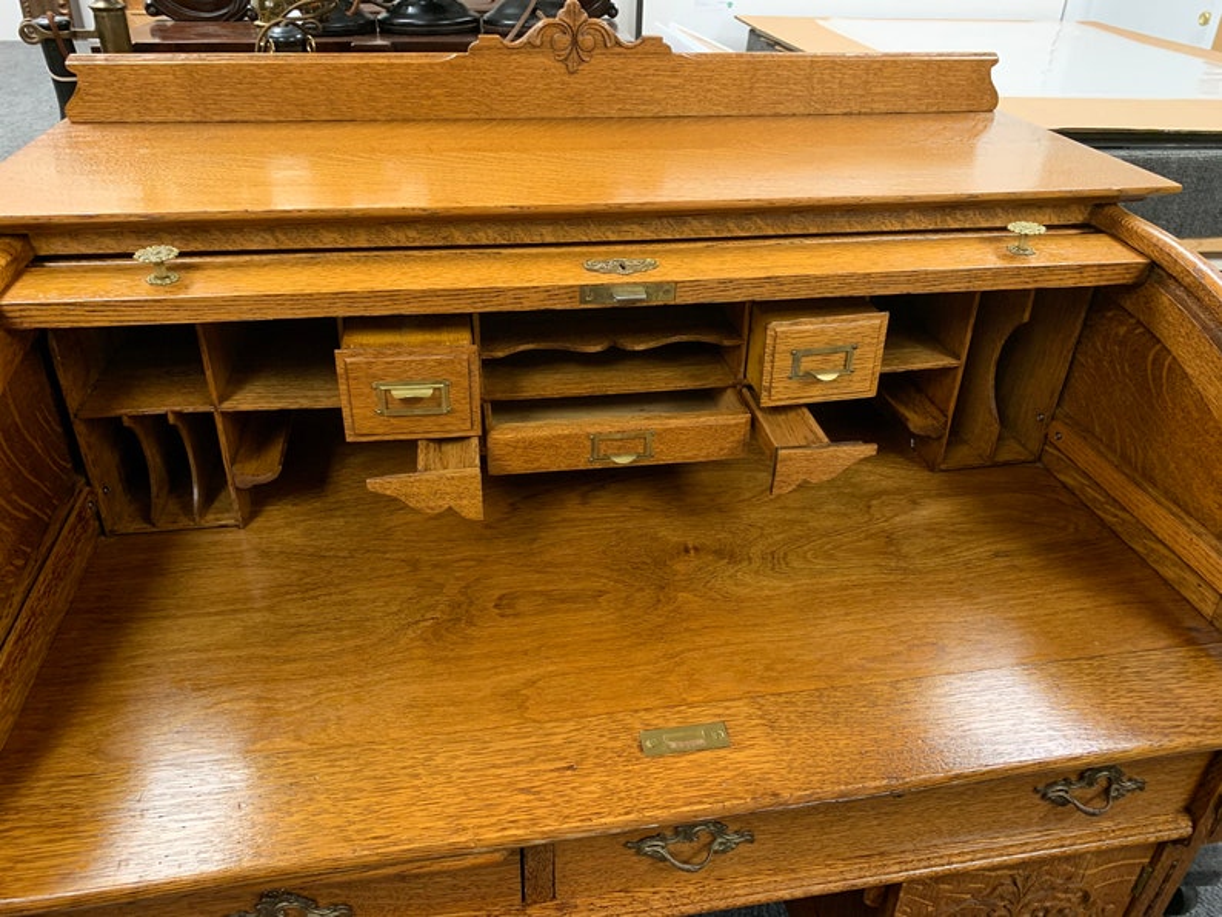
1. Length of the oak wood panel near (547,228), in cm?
95 centimetres
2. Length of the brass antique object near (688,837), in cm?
12 centimetres
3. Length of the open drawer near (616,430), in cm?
25 centimetres
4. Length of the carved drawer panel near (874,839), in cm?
58 centimetres
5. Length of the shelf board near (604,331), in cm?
24 centimetres
